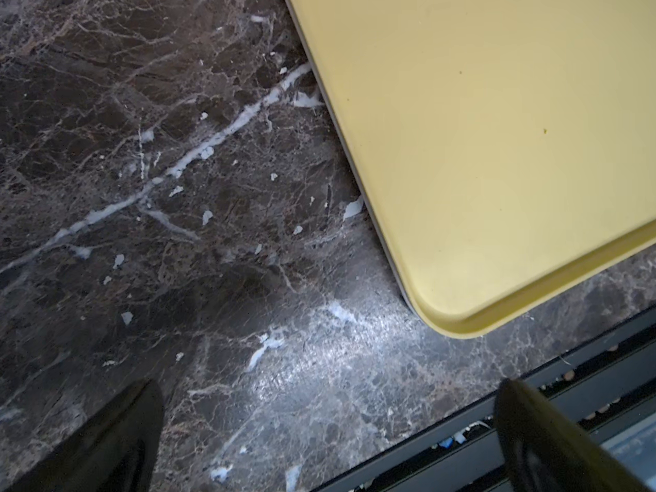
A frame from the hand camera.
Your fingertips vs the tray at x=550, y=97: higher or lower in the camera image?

Lower

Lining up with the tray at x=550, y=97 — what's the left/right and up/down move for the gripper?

Right by 14.2 centimeters and up by 4.3 centimeters

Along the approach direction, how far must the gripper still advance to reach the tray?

About 16.4 centimeters

